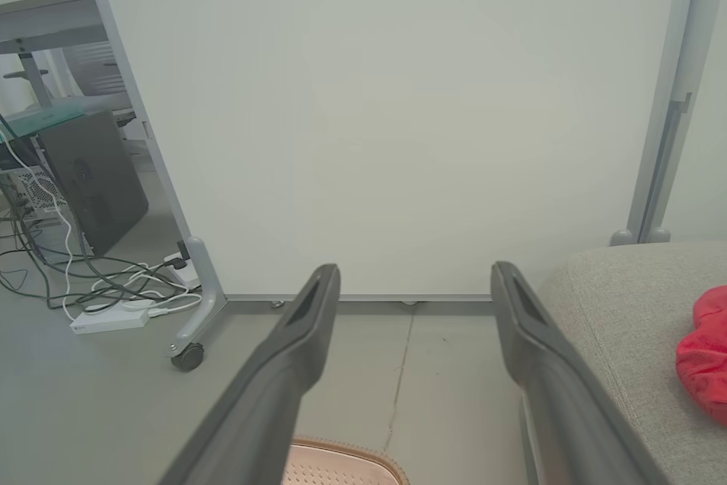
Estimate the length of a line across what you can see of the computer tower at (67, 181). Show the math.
Physical span ≈ 45.0 cm
Endpoints: (45, 128), (97, 255)
Span in pixels = √((97 − 45)² + (255 − 128)²) = 137 px
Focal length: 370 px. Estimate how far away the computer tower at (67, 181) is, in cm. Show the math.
Depth = focal length × physical span ÷ span in pixels = 370 × 45.0 ÷ 137 = 121.5 cm
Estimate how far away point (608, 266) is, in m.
0.46
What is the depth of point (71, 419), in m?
0.72
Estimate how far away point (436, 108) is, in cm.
67.9
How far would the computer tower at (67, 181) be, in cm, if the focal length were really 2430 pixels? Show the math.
Depth = focal length × physical span ÷ span in pixels = 2430 × 45.0 ÷ 137 = 798.2 cm
